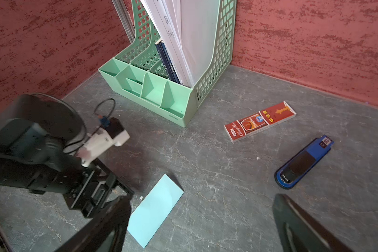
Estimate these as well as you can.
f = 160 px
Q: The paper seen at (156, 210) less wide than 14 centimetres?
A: yes
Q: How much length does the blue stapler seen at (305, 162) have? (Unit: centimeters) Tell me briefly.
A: About 15.5 centimetres.
